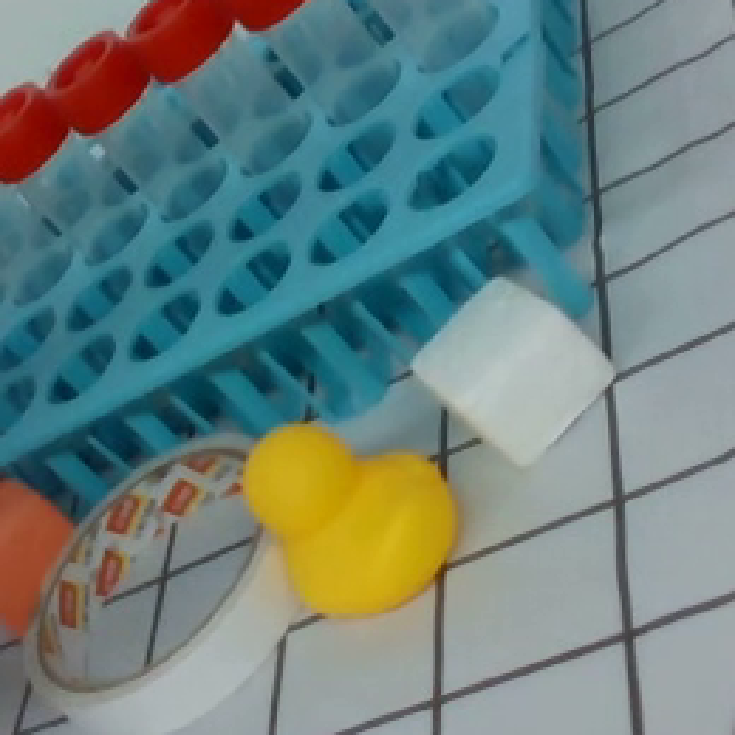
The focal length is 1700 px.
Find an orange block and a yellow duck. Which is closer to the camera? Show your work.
Orange block: at (9, 532), depth: about 47.0 cm
Yellow duck: at (366, 530), depth: about 38.7 cm
Compare the depths: 38.7 < 47.0
Closer to the camera: yellow duck
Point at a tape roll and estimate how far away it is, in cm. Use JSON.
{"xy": [179, 688], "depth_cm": 41.0}
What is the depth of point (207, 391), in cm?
46.2
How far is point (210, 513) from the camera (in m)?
0.465
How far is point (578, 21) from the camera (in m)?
0.520
